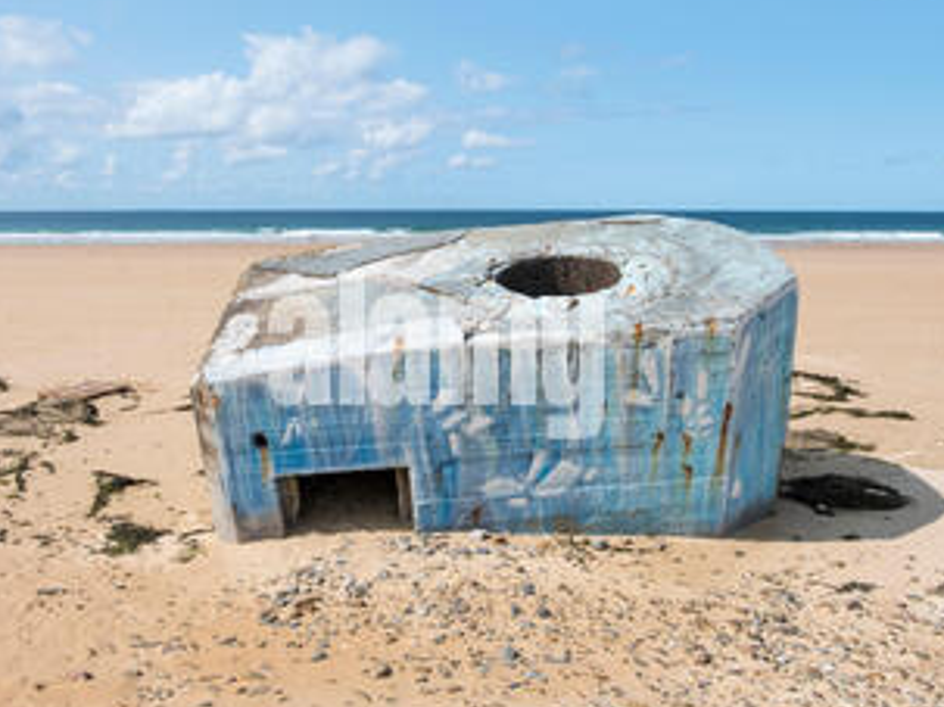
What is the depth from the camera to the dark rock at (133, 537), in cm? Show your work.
Edges: (109, 525), (163, 536)
True span across the line of sight ≈ 31.8 cm
Apparent span = √((163 - 109)² + (536 - 525)²) = 55 px
Focal length ≈ 880 px
Distance from the camera = focal length · true span / apparent span = 880 · 31.8 / 55 = 508.8 cm
